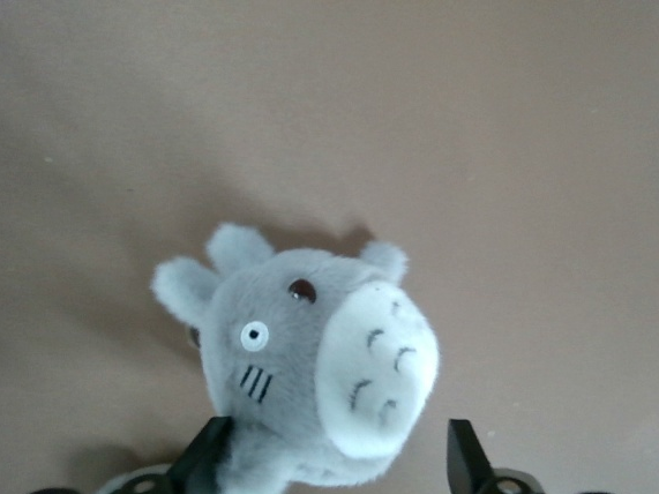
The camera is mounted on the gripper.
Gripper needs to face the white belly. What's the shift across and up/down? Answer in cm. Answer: right by 1.4cm; up by 3.5cm
